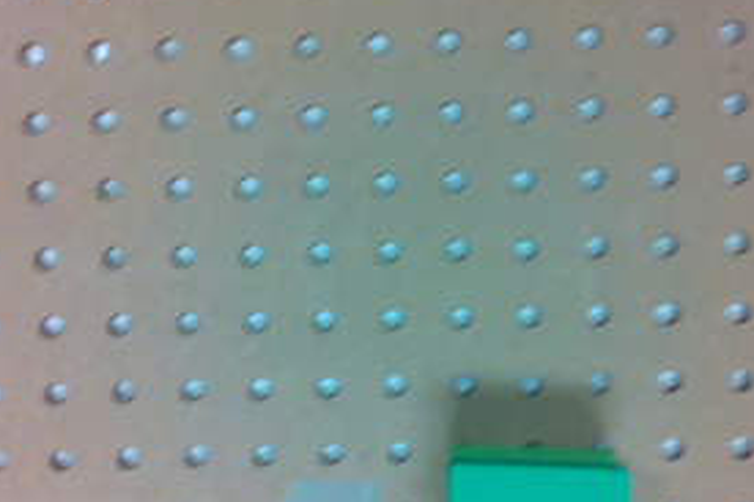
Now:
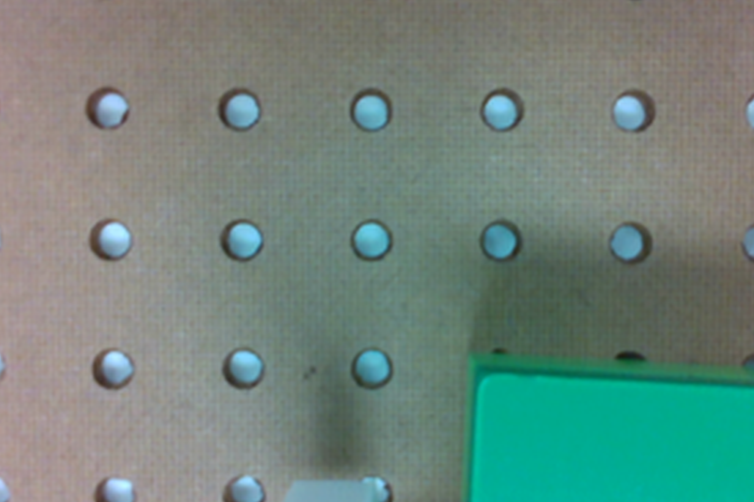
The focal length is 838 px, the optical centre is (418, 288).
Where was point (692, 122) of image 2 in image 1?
[560, 322]
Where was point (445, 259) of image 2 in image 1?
[435, 395]
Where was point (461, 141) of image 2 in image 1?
[442, 334]
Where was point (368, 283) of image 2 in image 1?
[395, 409]
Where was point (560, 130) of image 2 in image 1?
[493, 327]
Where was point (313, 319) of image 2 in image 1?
[367, 428]
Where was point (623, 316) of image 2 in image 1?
[529, 423]
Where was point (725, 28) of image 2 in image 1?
[575, 274]
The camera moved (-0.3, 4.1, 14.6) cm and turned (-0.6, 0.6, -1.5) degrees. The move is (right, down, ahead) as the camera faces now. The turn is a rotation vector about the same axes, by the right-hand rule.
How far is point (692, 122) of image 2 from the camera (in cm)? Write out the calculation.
Match in image 1: (560, 322)
Lens distortion: small
Without the rotation = (560, 322) rotated by (0.6, -0.6, 1.5) degrees = (550, 317)
Disparity in y = 317 - 122 = 195 px
Pixels from centre = 317 - 288 = 29 px
Depth = (focal length * move down - pixels from centre * move ahead) / disparity = (838 * 4.1 - 29 * 14.6) / 195 = (3435.8 - 423.4) / 195 = 3012.4 / 195 = 15.4 cm
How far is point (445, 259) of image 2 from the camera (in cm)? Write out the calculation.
Match in image 1: (435, 395)
Lens distortion: small
Without the rotation = (435, 395) rotated by (0.6, -0.6, 1.5) degrees = (424, 386)
Disparity in y = 386 - 259 = 127 px
Pixels from centre = 386 - 288 = 98 px
Depth = (focal length * move down - pixels from centre * move ahead) / disparity = (838 * 4.1 - 98 * 14.6) / 127 = (3435.8 - 1430.8) / 127 = 2005 / 127 = 15.8 cm
